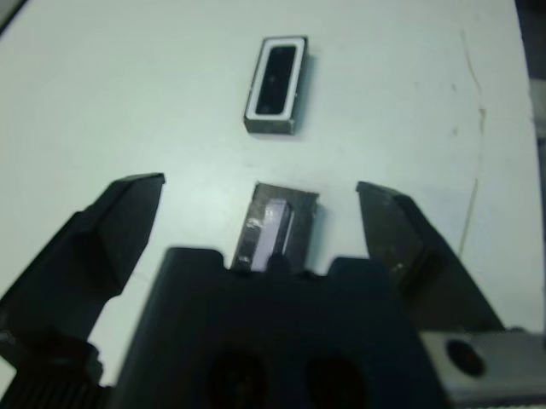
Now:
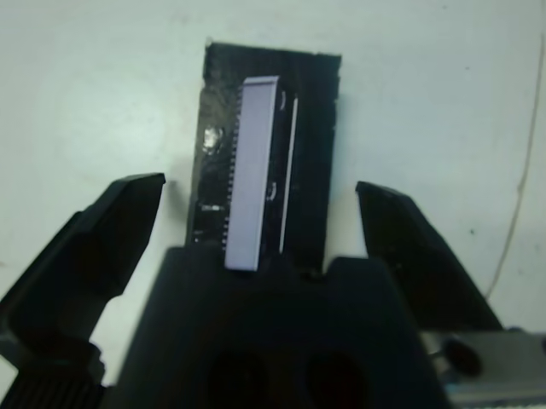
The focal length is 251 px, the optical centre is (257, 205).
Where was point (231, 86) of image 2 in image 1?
[263, 202]
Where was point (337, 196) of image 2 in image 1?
[320, 267]
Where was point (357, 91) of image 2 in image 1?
[337, 207]
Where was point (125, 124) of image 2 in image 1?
[211, 213]
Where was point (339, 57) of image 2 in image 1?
[318, 194]
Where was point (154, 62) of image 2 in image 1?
[231, 184]
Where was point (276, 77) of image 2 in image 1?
[285, 201]
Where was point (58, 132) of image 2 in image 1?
[179, 213]
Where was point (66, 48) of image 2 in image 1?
[192, 173]
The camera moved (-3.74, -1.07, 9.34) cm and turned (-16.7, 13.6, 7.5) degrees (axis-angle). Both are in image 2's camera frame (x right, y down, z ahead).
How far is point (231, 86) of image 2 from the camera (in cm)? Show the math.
In image 1: (263, 202)
Lens distortion: small
Corrected for the turn = (263, 202) rotated by (16.7, -13.6, -7.5) degrees = (196, 129)
Parallax in y = 129 - 86 = 43 px
Pixels from centre = 129 - 205 = -76 px
Depth = (focal length * move down - pixels from centre * move ahead) / parallax = (251 * (-1.07) - (-76) * 9.34) / 43 = (-268.57 - (-709.84)) / 43 = 441.27 / 43 = 10.3 cm
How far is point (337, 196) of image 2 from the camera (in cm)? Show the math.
In image 1: (320, 267)
Lens distortion: small
Corrected for the turn = (320, 267) rotated by (16.7, -13.6, -7.5) degrees = (261, 187)
Parallax in x = 261 - 337 = -76 px
Pixels from centre = 261 - 257 = 4 px
Depth = (focal length * move right - pixels from centre * move ahead) / parallax = (251 * (-3.74) - 4 * 9.34) / (-76) = (-938.74 - 37.36) / (-76) = -976.1 / (-76) = 12.8 cm
